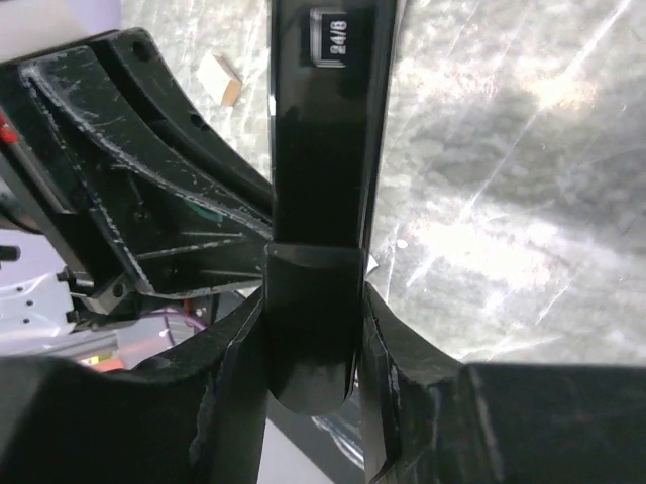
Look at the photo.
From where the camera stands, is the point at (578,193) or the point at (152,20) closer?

point at (578,193)

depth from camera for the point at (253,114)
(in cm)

41.4

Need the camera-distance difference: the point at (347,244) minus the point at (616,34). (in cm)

-8.9

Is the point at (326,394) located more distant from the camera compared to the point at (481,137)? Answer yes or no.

no

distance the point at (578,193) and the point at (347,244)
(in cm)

17.5

